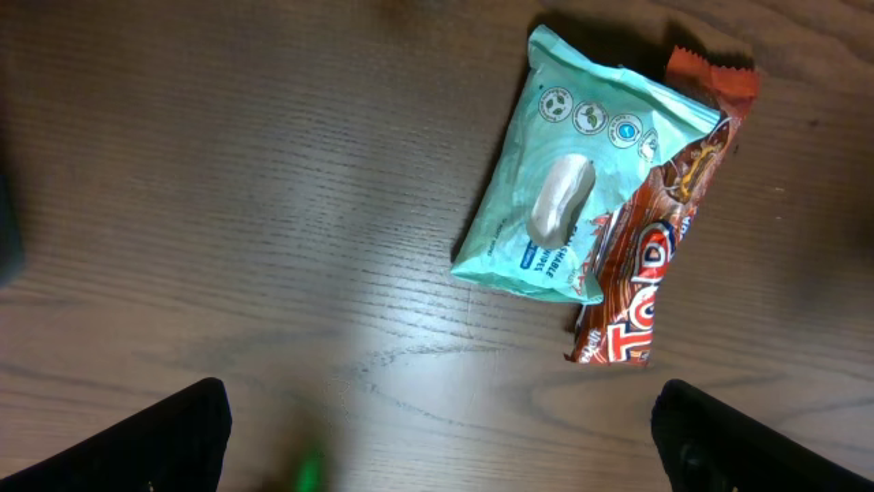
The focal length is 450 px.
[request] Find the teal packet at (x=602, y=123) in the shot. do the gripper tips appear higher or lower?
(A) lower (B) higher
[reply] A
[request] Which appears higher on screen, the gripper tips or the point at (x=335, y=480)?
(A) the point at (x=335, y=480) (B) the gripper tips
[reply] B
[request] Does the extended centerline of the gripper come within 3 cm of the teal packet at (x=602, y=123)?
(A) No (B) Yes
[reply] A
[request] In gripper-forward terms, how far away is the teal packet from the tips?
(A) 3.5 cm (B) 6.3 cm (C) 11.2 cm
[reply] C
